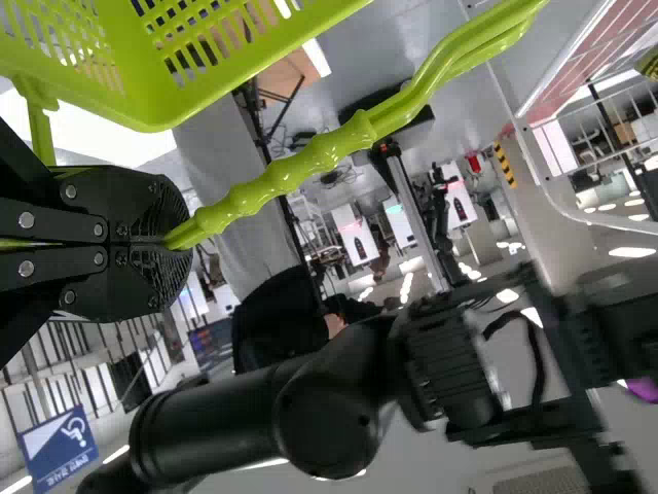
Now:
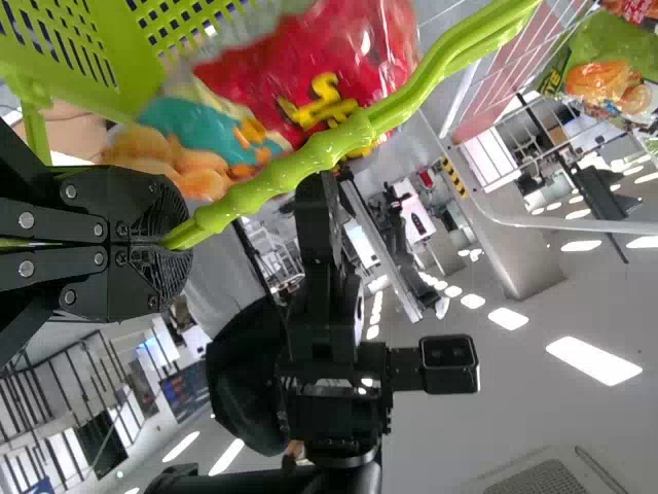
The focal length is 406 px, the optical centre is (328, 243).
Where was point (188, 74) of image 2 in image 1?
moved
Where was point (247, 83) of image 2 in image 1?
moved
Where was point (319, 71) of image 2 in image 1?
moved
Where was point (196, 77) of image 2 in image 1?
moved
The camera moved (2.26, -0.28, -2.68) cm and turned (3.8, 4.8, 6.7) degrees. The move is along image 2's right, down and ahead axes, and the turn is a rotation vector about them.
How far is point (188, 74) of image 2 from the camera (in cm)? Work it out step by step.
Same point in image 1: it moved, so can't triangulate
Depth by eye ≈ 22.9 cm
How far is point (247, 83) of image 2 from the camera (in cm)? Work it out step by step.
Same point in image 1: it moved, so can't triangulate
Depth by eye ≈ 22.8 cm
